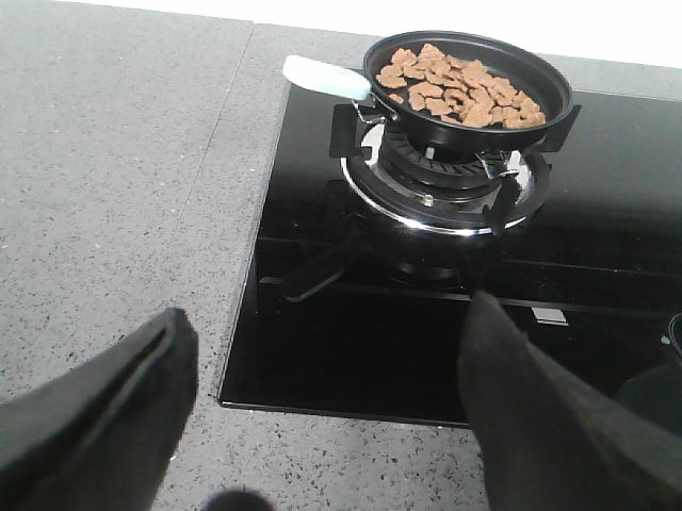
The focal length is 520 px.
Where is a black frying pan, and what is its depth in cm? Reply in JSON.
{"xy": [469, 106], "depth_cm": 40.8}
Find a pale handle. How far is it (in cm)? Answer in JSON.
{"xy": [325, 77], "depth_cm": 33.2}
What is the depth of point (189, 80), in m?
0.550
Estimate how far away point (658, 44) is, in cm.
67.3
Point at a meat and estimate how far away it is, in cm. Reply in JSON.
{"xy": [458, 87], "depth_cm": 42.9}
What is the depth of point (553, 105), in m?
0.418
